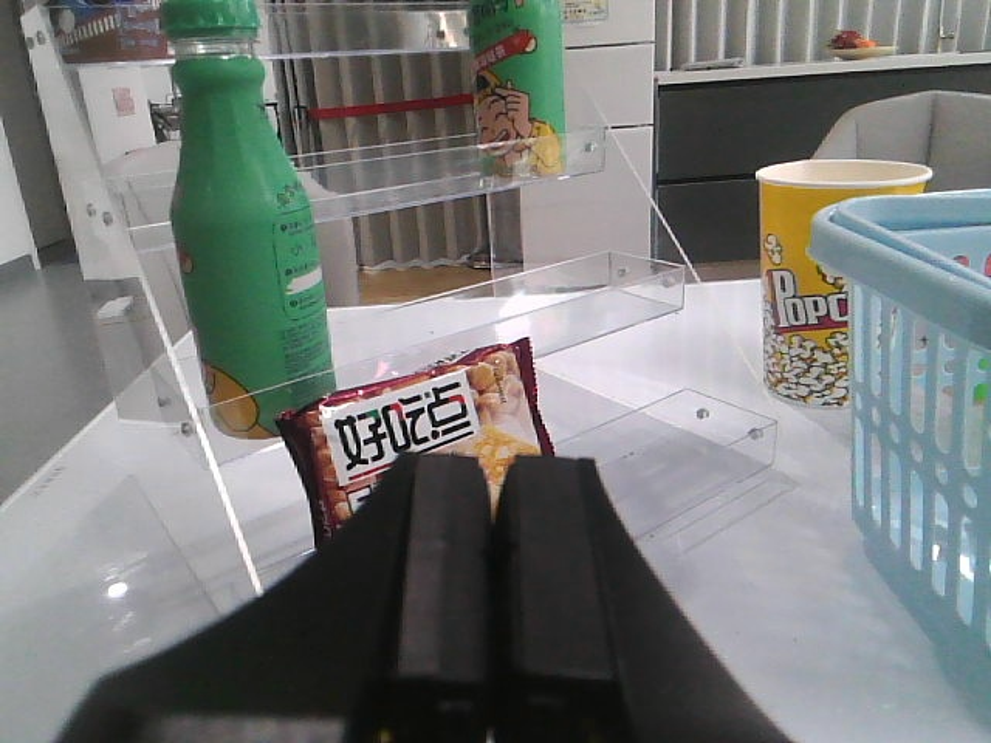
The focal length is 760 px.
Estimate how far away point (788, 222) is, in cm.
55.8
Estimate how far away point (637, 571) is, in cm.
8.8
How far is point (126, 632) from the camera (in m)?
0.401
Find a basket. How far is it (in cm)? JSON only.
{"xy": [909, 254], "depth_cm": 31.3}
